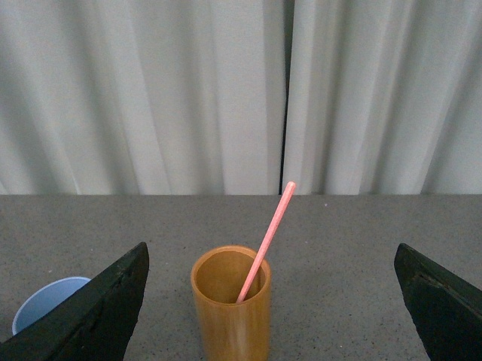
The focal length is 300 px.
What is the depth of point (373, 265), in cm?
48.2
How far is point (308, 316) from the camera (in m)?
0.40
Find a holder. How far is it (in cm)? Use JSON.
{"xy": [230, 304], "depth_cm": 27.4}
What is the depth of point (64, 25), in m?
0.51
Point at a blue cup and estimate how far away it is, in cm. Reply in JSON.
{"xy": [42, 301], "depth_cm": 32.3}
